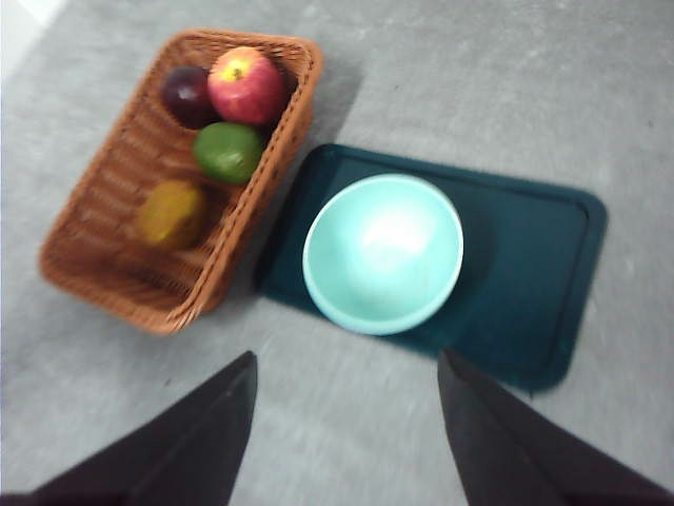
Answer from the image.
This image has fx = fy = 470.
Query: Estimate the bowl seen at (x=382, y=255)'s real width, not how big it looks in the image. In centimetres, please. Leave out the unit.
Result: 11.7
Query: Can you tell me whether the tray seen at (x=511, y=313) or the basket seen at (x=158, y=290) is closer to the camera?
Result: tray
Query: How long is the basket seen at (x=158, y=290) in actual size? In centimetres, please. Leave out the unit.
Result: 29.5
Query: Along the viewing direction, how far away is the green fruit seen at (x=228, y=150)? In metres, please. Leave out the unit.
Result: 0.428
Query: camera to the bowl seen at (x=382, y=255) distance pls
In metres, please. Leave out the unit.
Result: 0.403
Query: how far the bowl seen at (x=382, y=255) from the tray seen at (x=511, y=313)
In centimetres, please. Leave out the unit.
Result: 11.2
